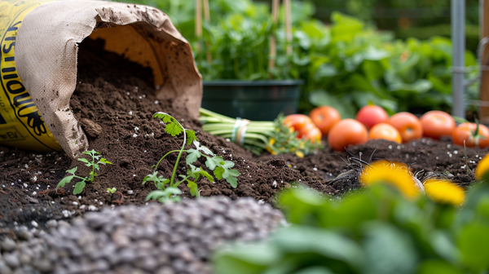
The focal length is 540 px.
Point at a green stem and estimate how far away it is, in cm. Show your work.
Location: (179, 155)
Edges: (172, 186), (183, 127)
Size in the image = sqrt((183 - 172)^2 + (186 - 127)^2) = 60 px
Real size ≈ 8.2 cm
Depth = focal length * real size / size in the image = 540 * 8.2 / 60 = 73.8 cm
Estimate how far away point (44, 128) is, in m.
0.829
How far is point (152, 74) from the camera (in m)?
1.023
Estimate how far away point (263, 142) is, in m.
1.060
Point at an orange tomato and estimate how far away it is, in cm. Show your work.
Location: (437, 124)
Edges: (421, 123), (455, 125)
Size in the image = sqrt((455 - 421)^2 + (125 - 123)^2) = 34 px
Real size ≈ 7.3 cm
Depth = focal length * real size / size in the image = 540 * 7.3 / 34 = 115.9 cm
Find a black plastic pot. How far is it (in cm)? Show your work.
Location: (252, 98)
Edges: (202, 98), (298, 98)
Size in the image = 298 - 202 = 96 px
Real size ≈ 21.5 cm
Depth = focal length * real size / size in the image = 540 * 21.5 / 96 = 120.9 cm
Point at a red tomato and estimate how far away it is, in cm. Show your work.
Location: (346, 134)
Edges: (328, 140), (366, 128)
Size in the image = sqrt((366 - 328)^2 + (140 - 128)^2) = 40 px
Real size ≈ 8.2 cm
Depth = focal length * real size / size in the image = 540 * 8.2 / 40 = 110.7 cm
